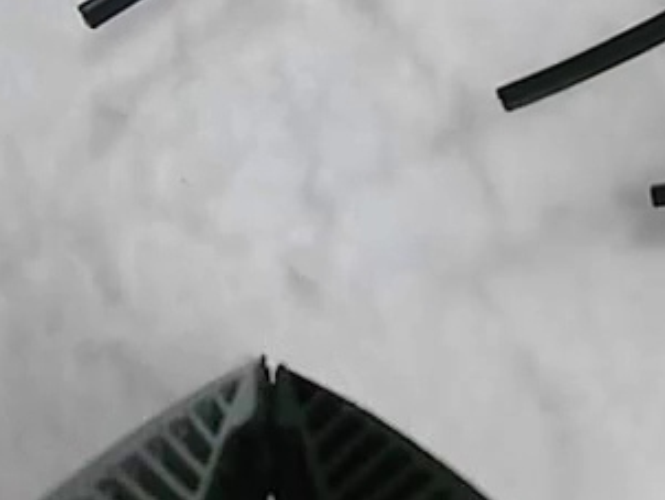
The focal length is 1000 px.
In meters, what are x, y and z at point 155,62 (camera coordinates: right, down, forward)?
(-0.031, -0.033, 0.172)

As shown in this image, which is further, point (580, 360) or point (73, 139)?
point (73, 139)

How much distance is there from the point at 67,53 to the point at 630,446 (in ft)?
0.376

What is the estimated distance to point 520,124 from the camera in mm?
151

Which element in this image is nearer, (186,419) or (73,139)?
(186,419)

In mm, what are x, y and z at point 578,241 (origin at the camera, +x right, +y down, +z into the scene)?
(36, -1, 146)

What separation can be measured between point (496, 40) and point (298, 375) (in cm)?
6.3

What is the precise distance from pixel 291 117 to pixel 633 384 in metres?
0.066

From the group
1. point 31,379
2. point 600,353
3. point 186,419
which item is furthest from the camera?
point 31,379

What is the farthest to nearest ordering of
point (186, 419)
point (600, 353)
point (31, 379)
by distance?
point (31, 379)
point (600, 353)
point (186, 419)

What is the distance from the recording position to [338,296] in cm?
15.5

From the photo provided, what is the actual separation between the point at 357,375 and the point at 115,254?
0.154 ft

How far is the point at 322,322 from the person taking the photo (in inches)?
6.12

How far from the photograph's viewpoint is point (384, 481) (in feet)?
0.351

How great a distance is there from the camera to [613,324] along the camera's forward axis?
143 mm

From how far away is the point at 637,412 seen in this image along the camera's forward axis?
14.0 centimetres

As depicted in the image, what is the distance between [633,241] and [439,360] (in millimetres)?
33

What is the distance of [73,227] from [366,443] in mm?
80

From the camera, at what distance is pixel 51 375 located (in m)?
0.168

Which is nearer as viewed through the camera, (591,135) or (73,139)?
(591,135)

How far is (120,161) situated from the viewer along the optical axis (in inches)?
6.73

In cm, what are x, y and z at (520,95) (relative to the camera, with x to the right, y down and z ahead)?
(2.8, -2.3, 14.9)

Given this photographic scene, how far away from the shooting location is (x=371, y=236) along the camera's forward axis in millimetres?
155
